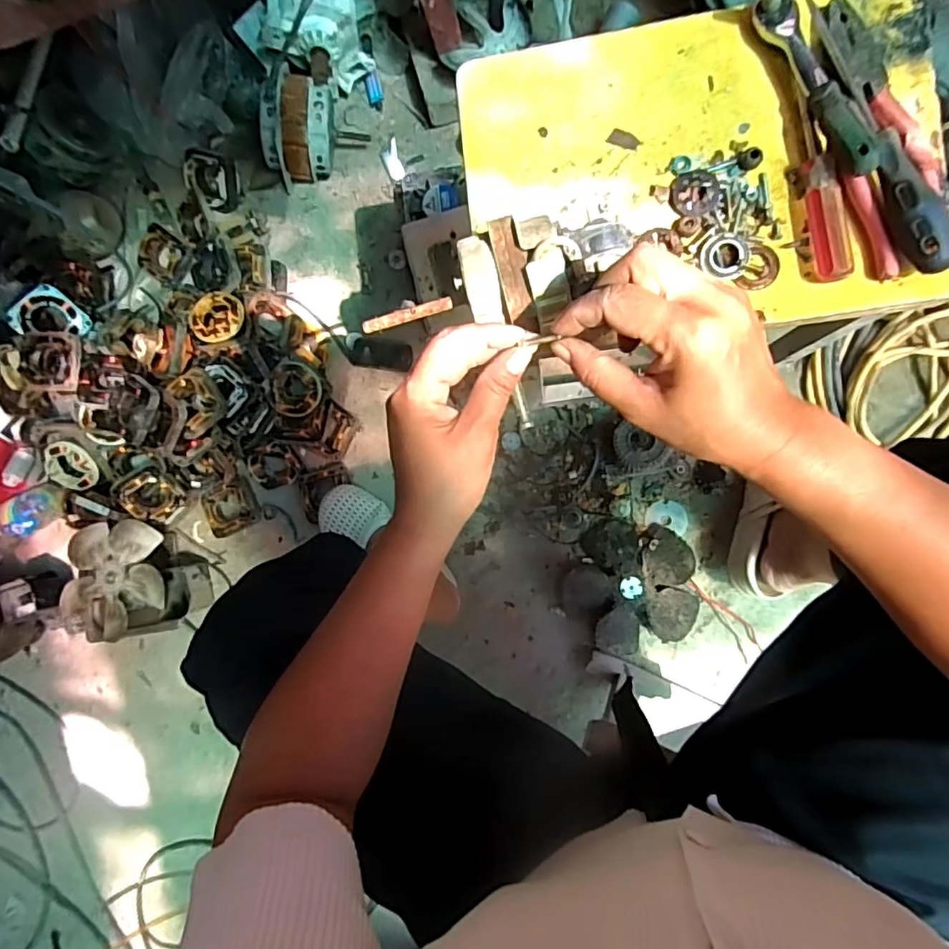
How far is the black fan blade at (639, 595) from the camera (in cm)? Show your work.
Edge pixels: (626, 521), (627, 657)
Physical size: about 20.0 cm
Size in pixels = sqrt((627 - 626)^2 + (657 - 521)^2) = 136 px
Focal length: about 560 px
Distance from the camera = focal length * physical size / size in pixels = 560 * 20.0 / 136 = 82.4 cm
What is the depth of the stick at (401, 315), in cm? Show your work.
Edge pixels: (361, 329), (452, 301)
Physical size: about 6.8 cm
Size in pixels = sqrt((452 - 361)^2 + (329 - 301)^2) = 95 px
Distance from the camera = focal length * physical size / size in pixels = 560 * 6.8 / 95 = 40.1 cm
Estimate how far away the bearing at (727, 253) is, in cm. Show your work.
Edge pixels: (698, 256), (750, 256)
Physical size: about 3.8 cm
Size in pixels = 750 - 698 = 52 px
Distance from the camera = focal length * physical size / size in pixels = 560 * 3.8 / 52 = 40.9 cm
